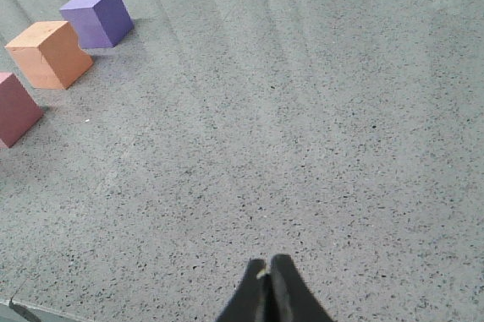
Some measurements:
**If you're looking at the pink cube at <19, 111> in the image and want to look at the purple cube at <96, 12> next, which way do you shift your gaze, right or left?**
right

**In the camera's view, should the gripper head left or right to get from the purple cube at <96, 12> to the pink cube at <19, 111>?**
left

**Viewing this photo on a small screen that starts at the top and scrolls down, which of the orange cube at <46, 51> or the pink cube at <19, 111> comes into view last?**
the pink cube

